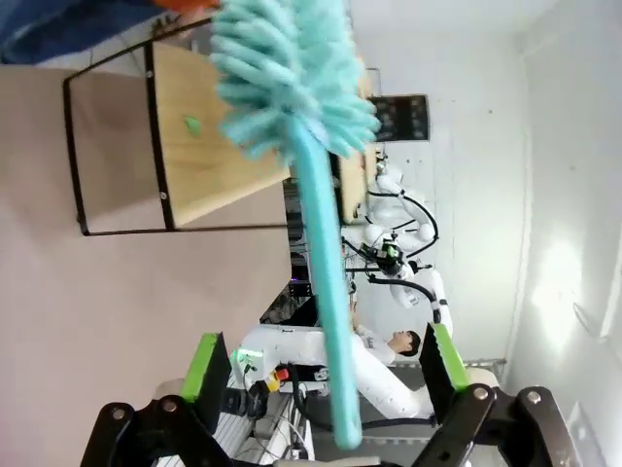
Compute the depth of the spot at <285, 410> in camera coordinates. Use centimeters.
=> About 129.8 centimeters.
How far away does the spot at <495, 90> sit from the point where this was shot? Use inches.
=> About 122.7 inches.
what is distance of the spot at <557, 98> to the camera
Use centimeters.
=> About 231.0 centimeters.
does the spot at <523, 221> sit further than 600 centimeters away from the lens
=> No.
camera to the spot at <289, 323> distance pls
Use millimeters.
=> About 2767 millimeters.
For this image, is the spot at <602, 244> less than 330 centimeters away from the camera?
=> Yes.
